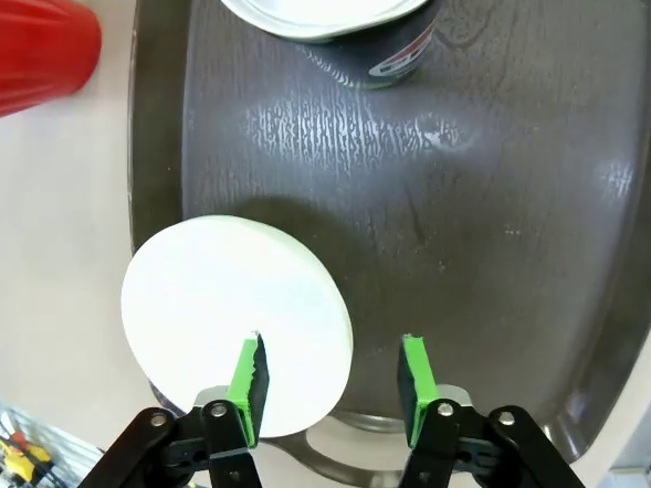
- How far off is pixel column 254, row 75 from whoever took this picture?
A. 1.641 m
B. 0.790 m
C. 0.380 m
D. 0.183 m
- D.
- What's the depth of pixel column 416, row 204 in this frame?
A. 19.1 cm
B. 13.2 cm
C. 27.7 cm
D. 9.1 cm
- A.
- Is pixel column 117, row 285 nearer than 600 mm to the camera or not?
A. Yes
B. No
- A.
